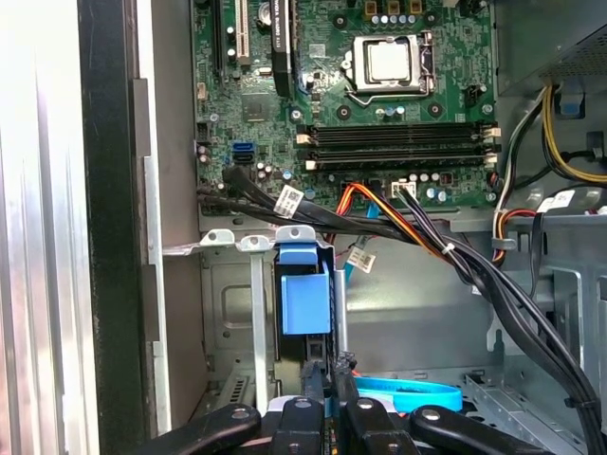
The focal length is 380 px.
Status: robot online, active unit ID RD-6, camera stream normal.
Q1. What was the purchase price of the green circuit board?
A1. The price of the green circuit board cannot be determined from the photo.

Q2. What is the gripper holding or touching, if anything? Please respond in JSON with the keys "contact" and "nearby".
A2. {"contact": "unclear", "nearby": "blue plastic part in a metal bracket"}

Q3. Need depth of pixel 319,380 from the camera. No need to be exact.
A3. Roughly 150 mm.

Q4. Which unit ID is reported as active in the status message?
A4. The active unit ID is RD-6.

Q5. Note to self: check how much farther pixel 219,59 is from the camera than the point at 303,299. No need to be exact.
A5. Roughly 132 mm.

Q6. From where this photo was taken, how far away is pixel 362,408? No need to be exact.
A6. Roughly 108 mm.

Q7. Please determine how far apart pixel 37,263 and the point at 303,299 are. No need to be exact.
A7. Roughly 275 mm.

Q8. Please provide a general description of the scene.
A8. The photo shows the inside of an open metal computer case, with a green circuit board at the top and bundles of black and multicoloured cables crossing the middle and right side. A blue plastic part is mounted in a metal bracket near the centre. Black gripper parts are visible along the bottom edge.

